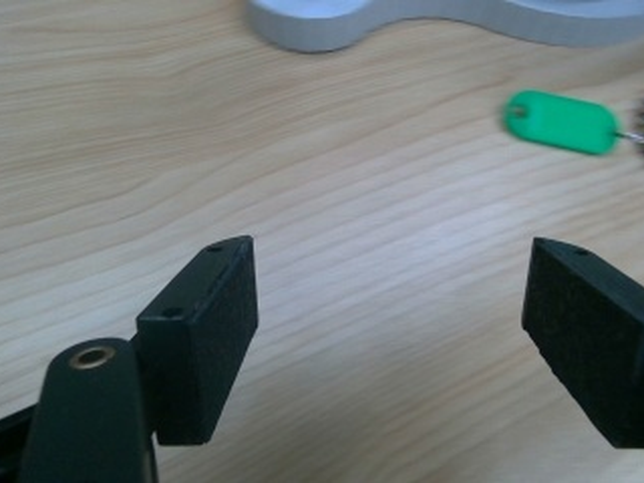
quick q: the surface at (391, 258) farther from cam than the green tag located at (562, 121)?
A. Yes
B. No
B
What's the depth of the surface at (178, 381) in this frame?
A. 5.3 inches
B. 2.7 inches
B
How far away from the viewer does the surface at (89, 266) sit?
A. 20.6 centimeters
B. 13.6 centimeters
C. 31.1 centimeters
B
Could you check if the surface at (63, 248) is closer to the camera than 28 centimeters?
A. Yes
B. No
A
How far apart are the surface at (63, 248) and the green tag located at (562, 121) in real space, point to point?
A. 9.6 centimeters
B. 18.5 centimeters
B
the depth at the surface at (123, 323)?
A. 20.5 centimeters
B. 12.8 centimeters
B
